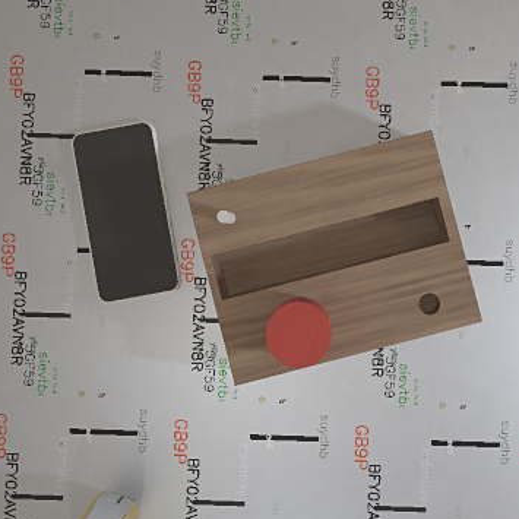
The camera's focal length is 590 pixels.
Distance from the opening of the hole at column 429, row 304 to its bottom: 1.7 cm
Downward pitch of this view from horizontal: 84 degrees
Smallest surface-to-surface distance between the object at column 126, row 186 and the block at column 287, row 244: 2.8 cm
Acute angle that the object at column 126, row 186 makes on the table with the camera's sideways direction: 80 degrees
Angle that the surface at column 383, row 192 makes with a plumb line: 90 degrees
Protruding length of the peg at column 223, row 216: 3.2 cm
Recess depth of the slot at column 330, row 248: 3.8 cm
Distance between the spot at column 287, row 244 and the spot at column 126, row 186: 15.3 cm
